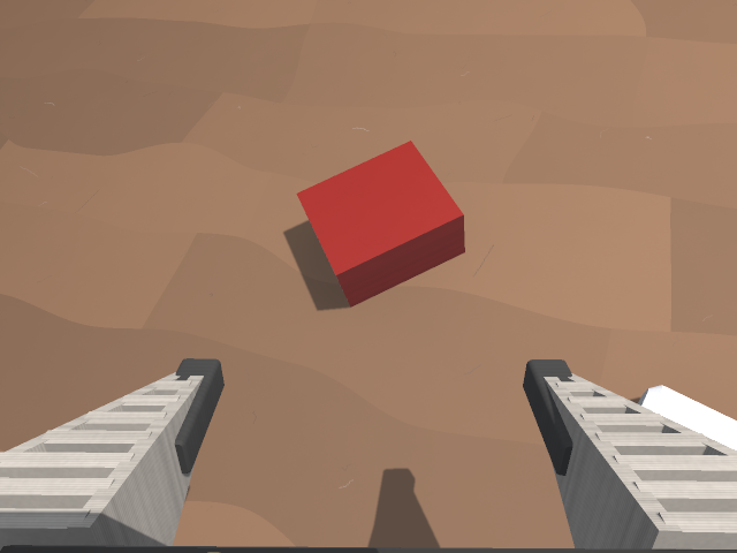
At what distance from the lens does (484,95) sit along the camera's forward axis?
26.3cm

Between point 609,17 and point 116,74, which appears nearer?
point 609,17

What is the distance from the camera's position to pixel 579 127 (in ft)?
0.792

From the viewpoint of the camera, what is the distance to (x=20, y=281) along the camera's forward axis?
0.257m

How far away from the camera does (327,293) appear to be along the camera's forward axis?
0.726 ft

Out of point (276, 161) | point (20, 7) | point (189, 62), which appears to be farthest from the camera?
point (20, 7)

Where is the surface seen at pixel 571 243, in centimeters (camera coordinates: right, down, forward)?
(8.4, -1.4, 21.2)

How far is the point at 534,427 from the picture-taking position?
179 millimetres

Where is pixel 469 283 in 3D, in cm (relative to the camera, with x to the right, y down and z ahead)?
(4.1, 0.3, 21.1)

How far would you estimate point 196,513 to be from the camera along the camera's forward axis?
0.185 m

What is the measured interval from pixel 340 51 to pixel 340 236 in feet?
0.504

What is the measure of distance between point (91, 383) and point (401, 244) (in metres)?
0.145

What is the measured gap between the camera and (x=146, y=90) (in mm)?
317

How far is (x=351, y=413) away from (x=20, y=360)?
157 mm

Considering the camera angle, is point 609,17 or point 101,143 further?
point 101,143

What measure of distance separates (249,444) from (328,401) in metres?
0.034

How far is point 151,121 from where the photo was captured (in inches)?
11.84
